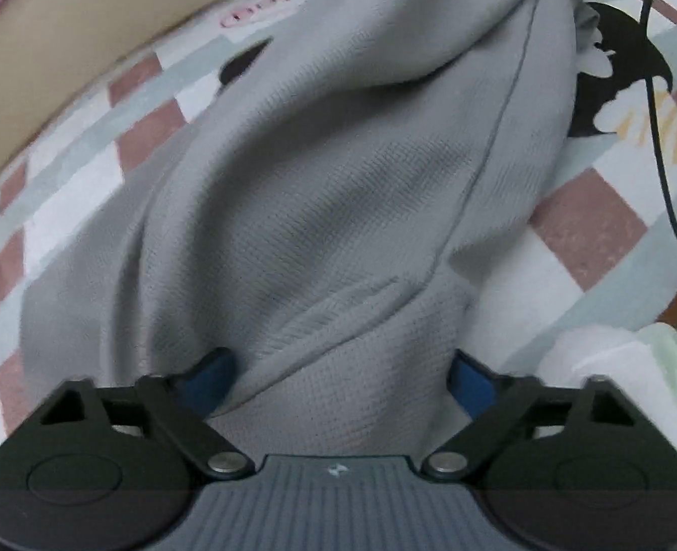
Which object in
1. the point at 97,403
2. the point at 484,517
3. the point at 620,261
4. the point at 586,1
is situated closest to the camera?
the point at 484,517

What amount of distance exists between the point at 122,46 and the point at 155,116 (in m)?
0.194

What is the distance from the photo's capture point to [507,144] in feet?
0.577

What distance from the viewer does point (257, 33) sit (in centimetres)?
30.2

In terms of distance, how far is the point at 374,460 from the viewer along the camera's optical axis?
6.3 cm

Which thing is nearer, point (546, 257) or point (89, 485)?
point (89, 485)

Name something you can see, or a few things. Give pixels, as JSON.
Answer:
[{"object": "black cable", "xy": [658, 154]}, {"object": "grey garment", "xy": [330, 196]}]

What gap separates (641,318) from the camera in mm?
154

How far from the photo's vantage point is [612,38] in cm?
22.4

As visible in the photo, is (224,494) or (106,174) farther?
(106,174)

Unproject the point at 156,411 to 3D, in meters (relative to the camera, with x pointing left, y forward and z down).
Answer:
(0.043, 0.078, 0.033)

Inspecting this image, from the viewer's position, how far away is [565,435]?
0.203 feet

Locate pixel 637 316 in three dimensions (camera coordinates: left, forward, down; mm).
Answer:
(-163, 155, 22)

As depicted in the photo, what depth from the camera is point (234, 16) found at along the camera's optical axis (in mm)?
330

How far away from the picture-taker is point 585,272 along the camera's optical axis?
17.0cm

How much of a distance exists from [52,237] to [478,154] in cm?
34.4

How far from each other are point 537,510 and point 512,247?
156 mm

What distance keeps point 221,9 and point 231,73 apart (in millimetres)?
168
